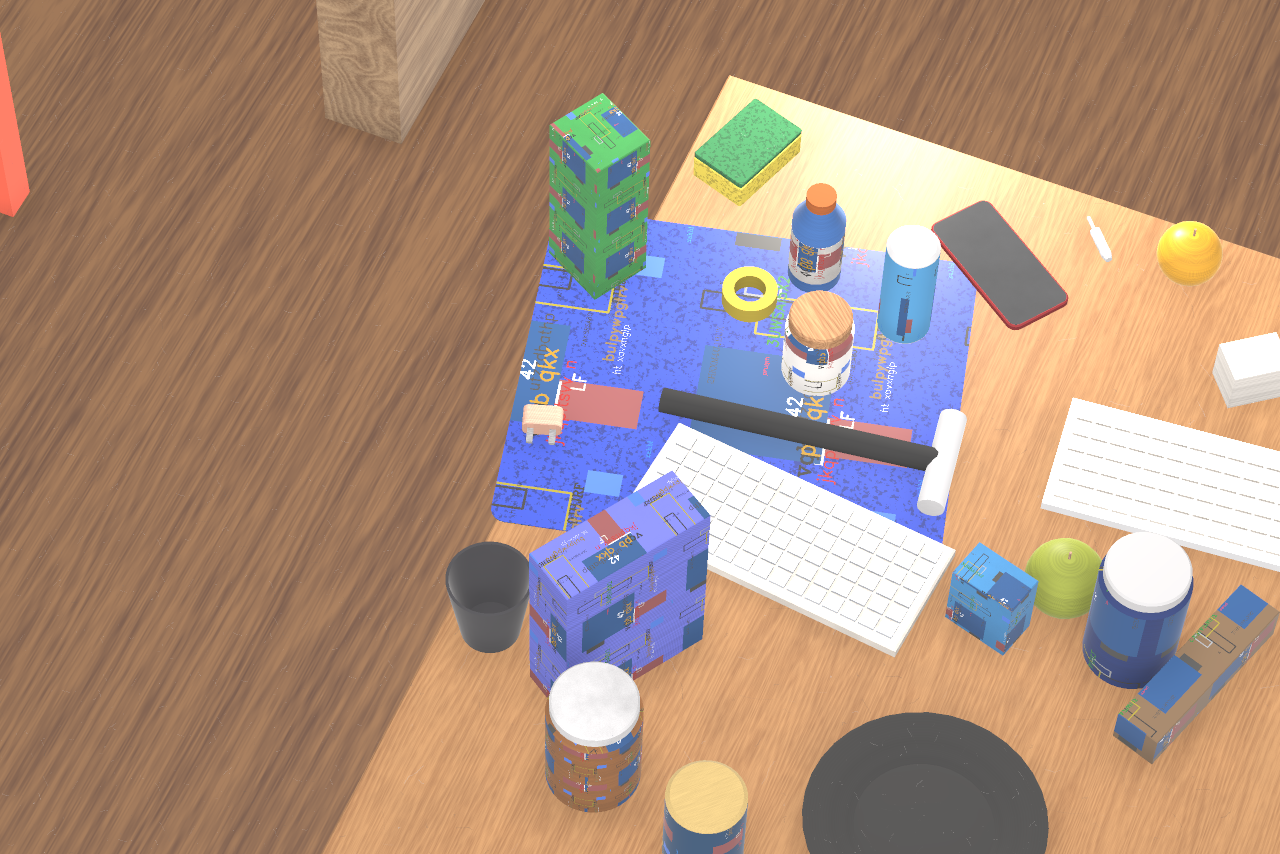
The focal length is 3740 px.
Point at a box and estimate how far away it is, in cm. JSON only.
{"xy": [991, 598], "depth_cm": 347.6}
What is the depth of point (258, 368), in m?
4.747
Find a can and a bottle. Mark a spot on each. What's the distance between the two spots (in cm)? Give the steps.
Can: at (705, 810), depth: about 331.0 cm
Bottle: at (817, 240), depth: about 369.5 cm
Difference across the image: about 53.6 cm
Depth difference = 369.5 - 331.0 = 38.5 cm
Distance = sqrt(difference across the image^2 + depth difference^2) = sqrt(53.6^2 + 38.5^2) = 66.0 cm
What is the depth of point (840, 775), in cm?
344.5
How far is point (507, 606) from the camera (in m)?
3.548
